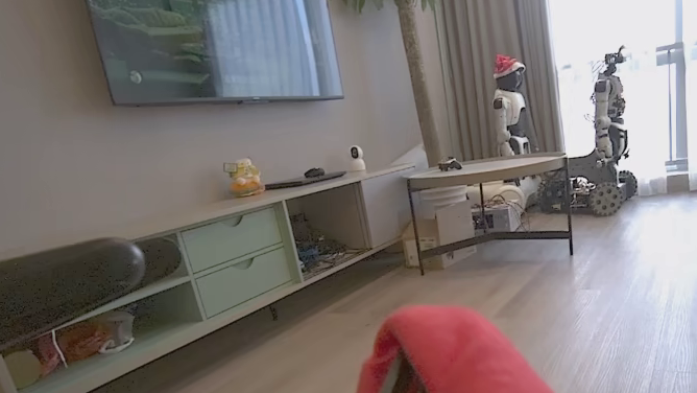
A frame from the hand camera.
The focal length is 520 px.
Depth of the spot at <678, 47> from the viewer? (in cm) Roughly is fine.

Approximately 324 centimeters.

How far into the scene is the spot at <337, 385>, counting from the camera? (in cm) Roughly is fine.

Approximately 145 centimeters.

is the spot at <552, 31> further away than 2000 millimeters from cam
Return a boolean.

True

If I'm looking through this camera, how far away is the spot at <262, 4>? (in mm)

Approximately 2469 millimeters.

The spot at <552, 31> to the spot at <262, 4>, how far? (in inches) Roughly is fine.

Approximately 83 inches.

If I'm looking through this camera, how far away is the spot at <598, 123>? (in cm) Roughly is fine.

Approximately 305 centimeters.

